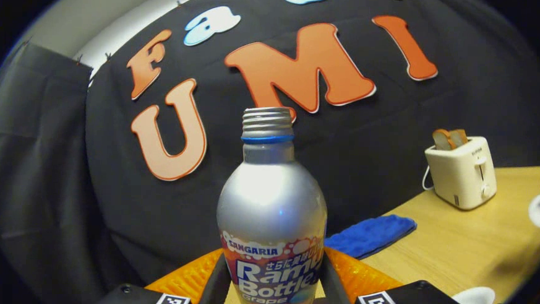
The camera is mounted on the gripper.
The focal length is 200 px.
Is point 197,66 more remote from the camera than point 357,163? Format: JSON
Answer: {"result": true}
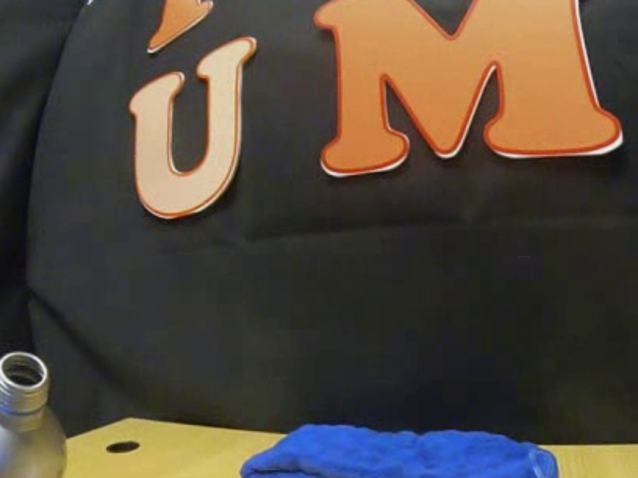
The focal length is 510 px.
Is point 172,420 more remote from the camera than point 635,356? Format: JSON
Answer: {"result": true}
